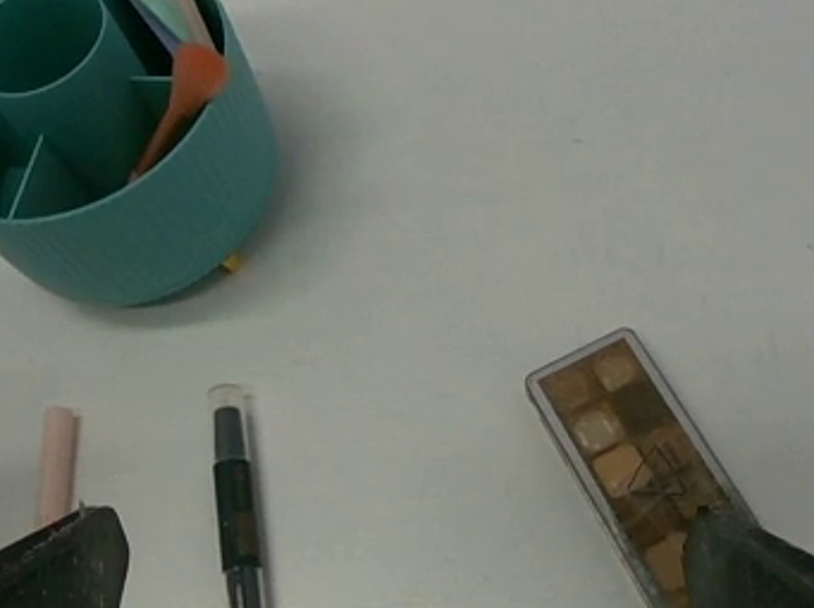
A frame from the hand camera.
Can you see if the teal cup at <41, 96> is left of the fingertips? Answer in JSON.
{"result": true}
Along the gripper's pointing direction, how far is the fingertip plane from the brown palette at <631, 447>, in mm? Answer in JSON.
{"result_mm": 154}
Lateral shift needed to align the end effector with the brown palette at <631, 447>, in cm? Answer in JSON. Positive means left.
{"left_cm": -9.4}
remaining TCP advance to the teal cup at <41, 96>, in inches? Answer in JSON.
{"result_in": 9.8}
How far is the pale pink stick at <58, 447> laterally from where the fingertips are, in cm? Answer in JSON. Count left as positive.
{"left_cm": 15.8}
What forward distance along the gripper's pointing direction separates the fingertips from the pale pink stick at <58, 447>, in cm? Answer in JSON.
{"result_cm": 18.4}
